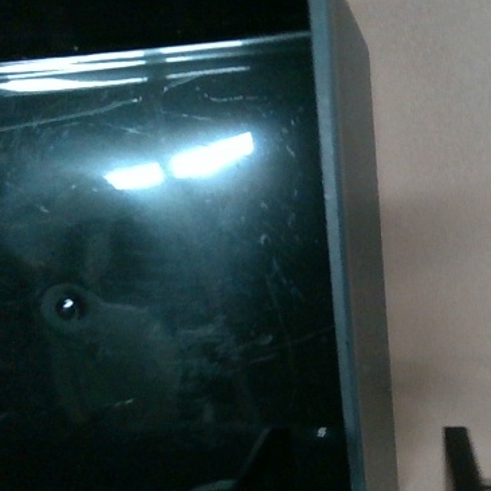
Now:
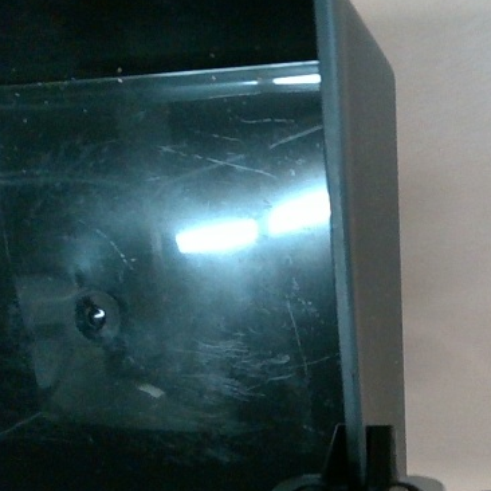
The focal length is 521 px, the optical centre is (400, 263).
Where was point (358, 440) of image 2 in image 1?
on the gripper
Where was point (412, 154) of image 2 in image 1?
out of view
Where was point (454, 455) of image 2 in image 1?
out of view
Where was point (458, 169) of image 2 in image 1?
out of view
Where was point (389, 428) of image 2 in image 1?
on the gripper
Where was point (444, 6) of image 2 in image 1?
out of view
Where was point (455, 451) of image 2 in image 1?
out of view
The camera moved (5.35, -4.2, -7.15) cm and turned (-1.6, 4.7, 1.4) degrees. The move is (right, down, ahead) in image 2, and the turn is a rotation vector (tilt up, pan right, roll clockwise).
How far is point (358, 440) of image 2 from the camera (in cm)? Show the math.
In image 1: it moves with the camera, so can't triangulate
Estimated depth ~ 12.7 cm
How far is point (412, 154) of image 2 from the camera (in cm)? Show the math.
In image 1: out of view, so can't triangulate
Estimated depth ~ 26.3 cm
